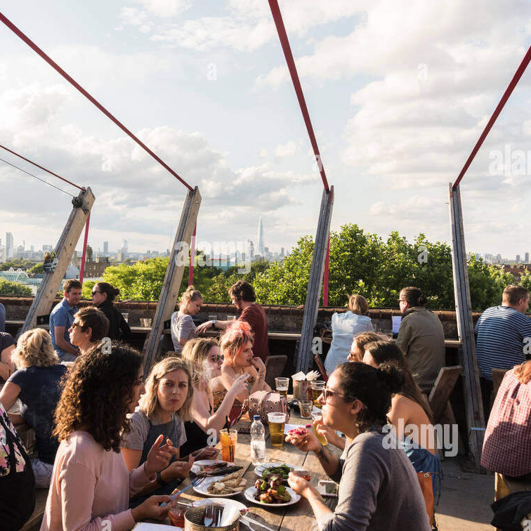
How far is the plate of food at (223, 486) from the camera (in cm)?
261.3
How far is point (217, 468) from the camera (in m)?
2.852
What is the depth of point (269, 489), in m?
2.482
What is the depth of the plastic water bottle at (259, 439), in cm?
303.9
